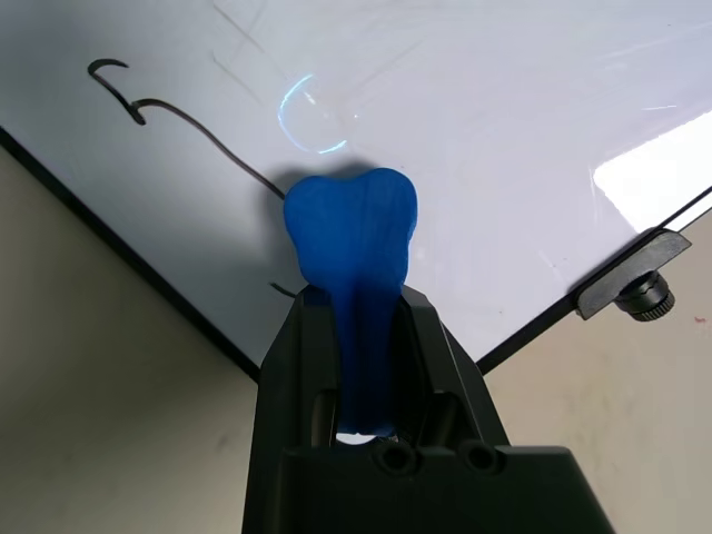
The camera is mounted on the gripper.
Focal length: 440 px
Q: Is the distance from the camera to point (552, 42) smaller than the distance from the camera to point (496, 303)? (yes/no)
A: Yes.
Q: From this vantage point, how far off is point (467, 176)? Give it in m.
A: 0.132 m.
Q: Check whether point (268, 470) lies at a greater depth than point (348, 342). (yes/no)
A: No.
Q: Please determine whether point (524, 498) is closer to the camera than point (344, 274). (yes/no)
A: Yes.
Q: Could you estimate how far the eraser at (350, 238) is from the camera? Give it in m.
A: 0.122 m.
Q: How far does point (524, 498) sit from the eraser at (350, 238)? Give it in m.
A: 0.077 m.
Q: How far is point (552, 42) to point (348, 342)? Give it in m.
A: 0.097 m.
